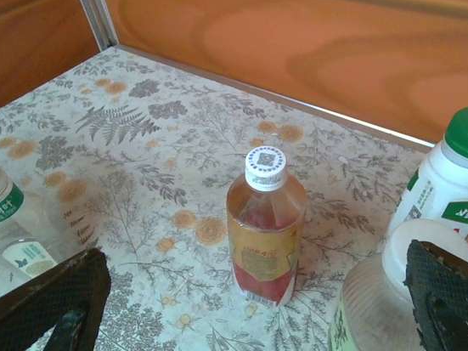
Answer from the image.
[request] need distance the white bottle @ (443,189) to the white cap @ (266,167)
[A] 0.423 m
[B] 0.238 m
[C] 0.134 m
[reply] C
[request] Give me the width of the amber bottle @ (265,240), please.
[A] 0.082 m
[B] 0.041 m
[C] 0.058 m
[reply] C
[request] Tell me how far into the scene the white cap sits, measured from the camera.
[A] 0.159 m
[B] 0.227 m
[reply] B
